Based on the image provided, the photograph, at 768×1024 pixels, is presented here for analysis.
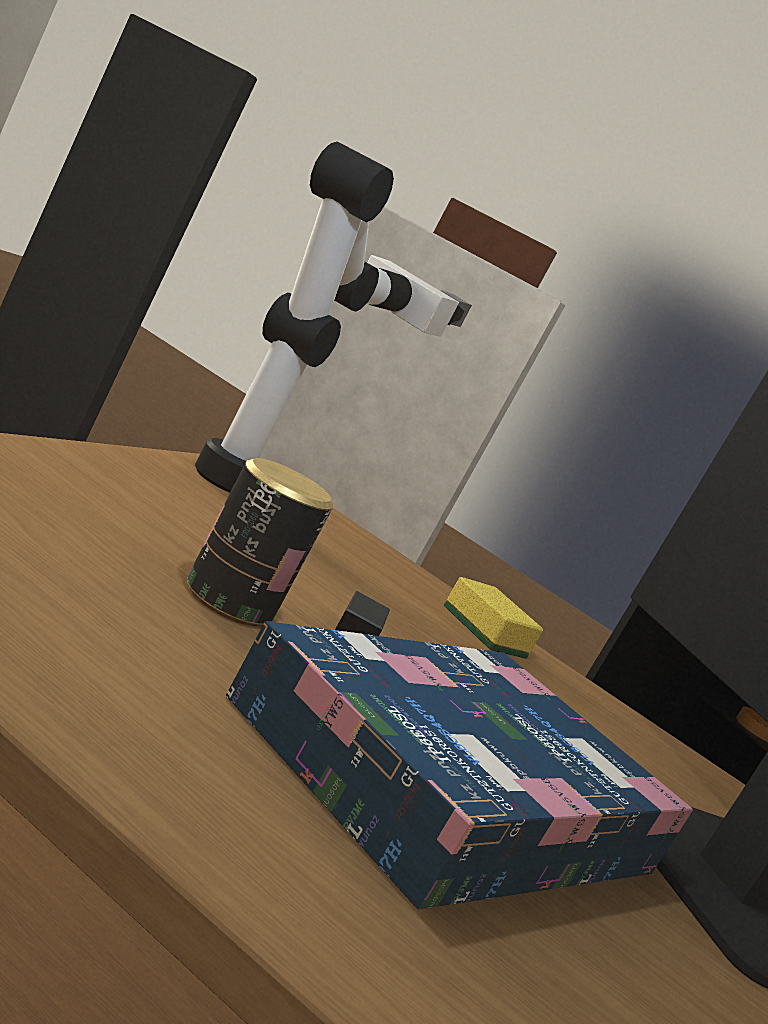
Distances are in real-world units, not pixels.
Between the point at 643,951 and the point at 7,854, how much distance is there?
1354 mm

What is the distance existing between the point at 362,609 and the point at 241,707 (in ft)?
0.74

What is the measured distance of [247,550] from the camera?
839mm

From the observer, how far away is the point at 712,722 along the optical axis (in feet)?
8.03

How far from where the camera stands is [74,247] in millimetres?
2991

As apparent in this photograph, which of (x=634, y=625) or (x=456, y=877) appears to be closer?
(x=456, y=877)

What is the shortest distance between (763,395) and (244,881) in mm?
690

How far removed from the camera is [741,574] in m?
0.97

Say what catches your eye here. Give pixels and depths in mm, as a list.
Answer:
- can [259, 542]: 837 mm
- sponge [493, 618]: 1130 mm

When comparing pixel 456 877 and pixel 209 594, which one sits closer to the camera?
pixel 456 877

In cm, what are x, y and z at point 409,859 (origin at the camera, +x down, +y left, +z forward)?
(18.8, -1.4, 61.8)

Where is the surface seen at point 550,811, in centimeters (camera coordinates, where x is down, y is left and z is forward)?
(17.4, -9.7, 66.7)

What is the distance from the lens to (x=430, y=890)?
1.992 feet

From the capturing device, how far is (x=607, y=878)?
2.498ft

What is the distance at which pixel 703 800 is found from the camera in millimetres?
1025

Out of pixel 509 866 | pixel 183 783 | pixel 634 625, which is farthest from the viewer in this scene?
pixel 634 625

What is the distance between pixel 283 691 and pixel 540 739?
188 mm

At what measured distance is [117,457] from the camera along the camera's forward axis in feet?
3.58
